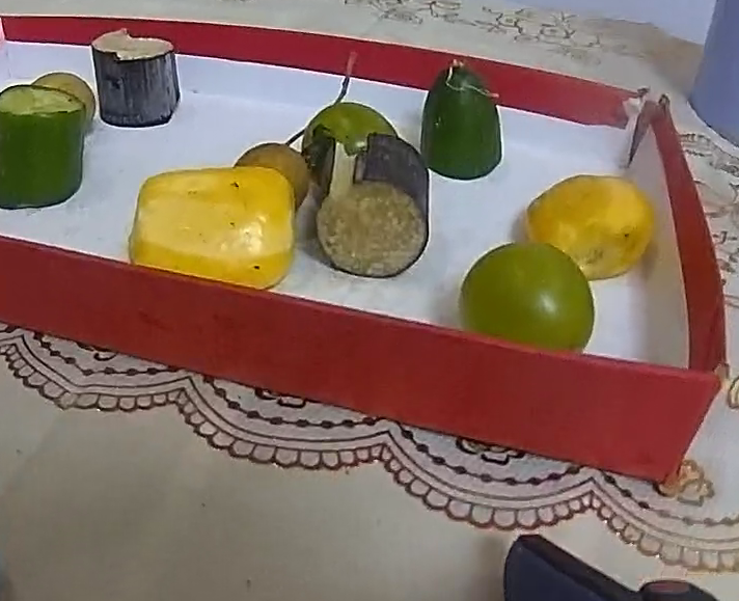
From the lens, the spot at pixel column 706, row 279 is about 202 millimetres away.
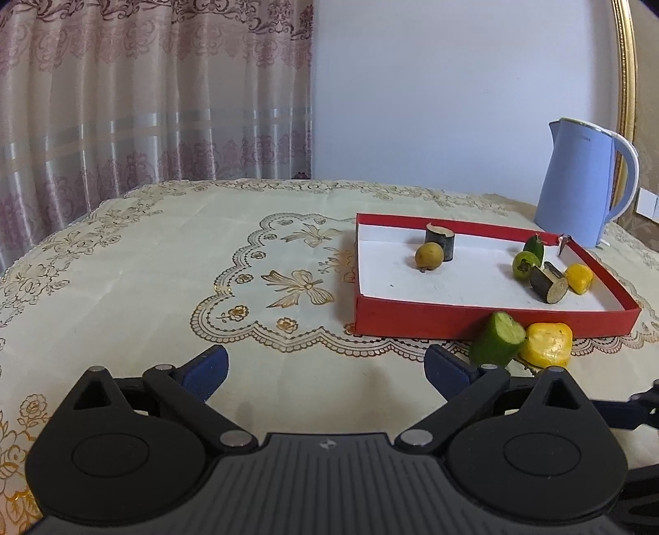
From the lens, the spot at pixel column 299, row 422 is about 161 millimetres away.
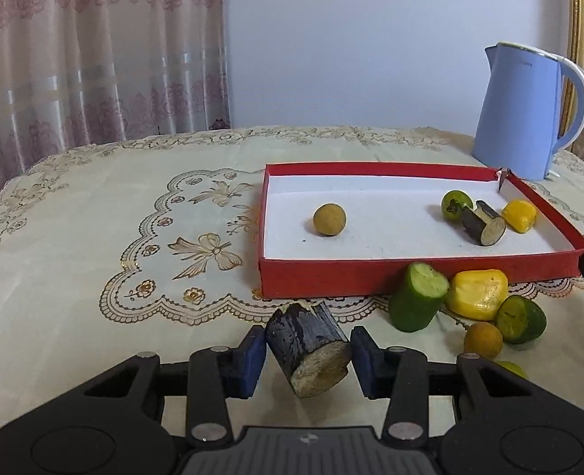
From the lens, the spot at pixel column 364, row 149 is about 528 millimetres away.
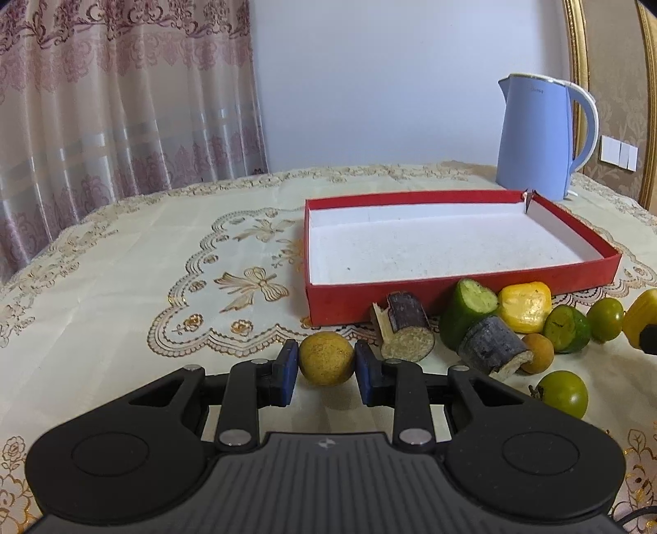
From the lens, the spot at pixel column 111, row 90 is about 621 millimetres away.
